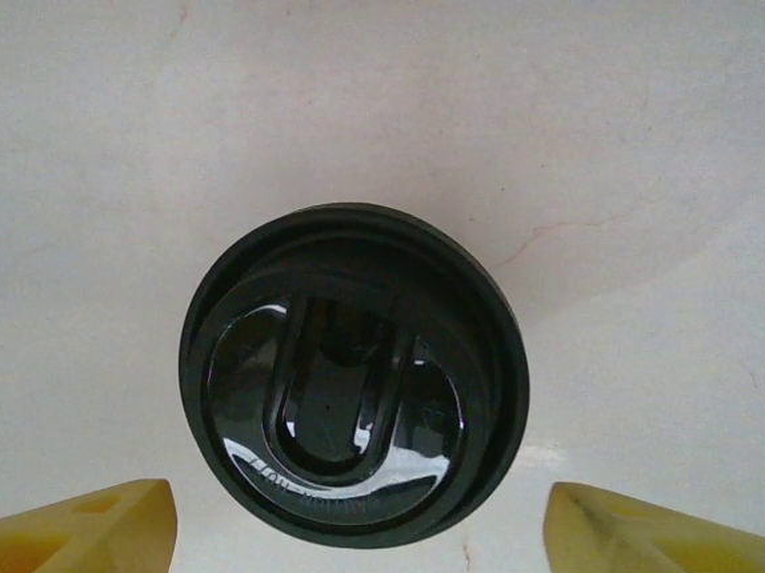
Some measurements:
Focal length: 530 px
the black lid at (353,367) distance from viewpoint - 11 cm
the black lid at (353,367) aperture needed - 8 cm
